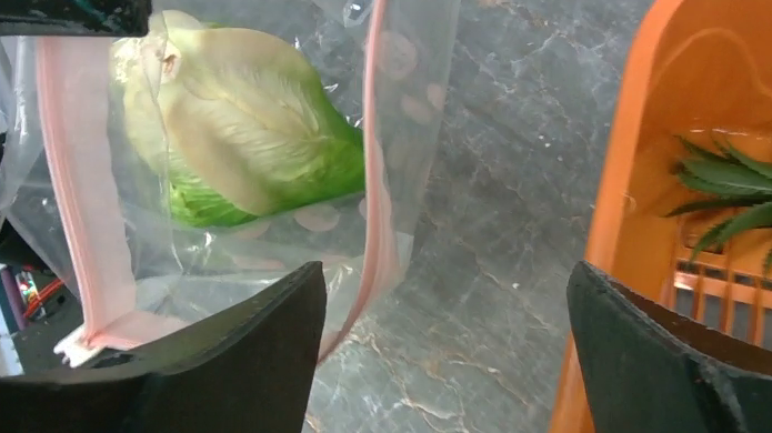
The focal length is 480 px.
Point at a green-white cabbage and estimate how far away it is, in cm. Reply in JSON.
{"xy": [237, 127], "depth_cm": 23.1}
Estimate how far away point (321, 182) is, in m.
0.276
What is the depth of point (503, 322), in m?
0.317
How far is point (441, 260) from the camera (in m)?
0.334
